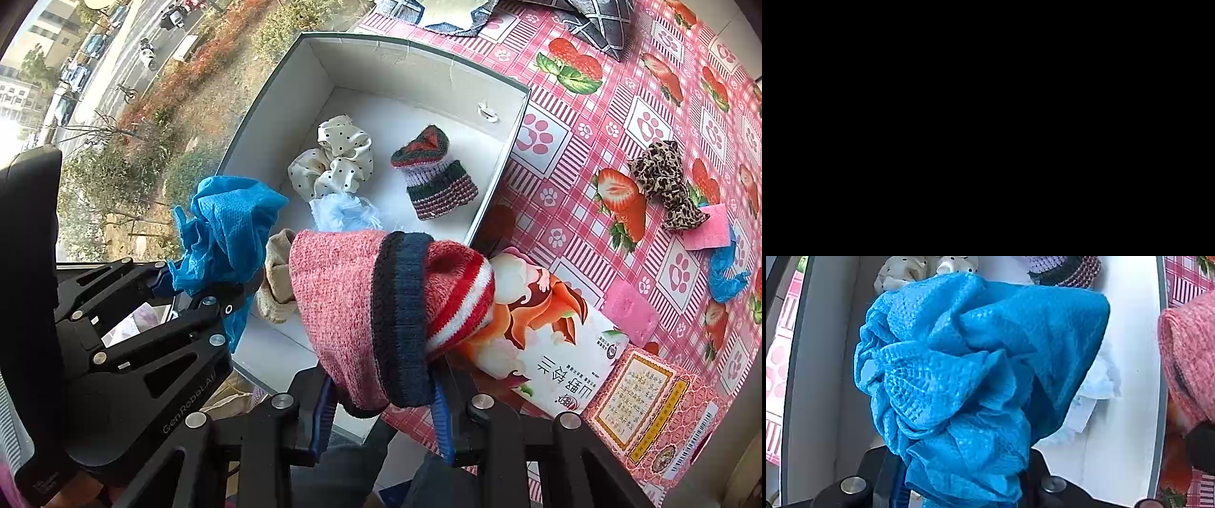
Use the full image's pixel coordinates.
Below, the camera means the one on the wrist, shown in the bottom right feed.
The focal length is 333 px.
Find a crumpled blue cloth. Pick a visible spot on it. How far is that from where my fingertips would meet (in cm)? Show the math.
Where the fingertips would meet: at (951, 424), depth ~ 13.1 cm
Crumpled blue cloth: at (976, 370), depth ~ 8.2 cm
Forward = object depth - fingertip depth = 8.2 - 13.1 = -4.9 cm
Right of the fingertips ~ 0.6 cm
Down from the fingertips ~ -2.7 cm
Total distance = sqrt(forward**2 + right**2 + down**2) = sqrt((-4.9)**2 + 0.6**2 + (-2.7)**2) = 5.6 cm
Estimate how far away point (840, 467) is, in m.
0.228
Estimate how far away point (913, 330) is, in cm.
9.0
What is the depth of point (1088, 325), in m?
0.091
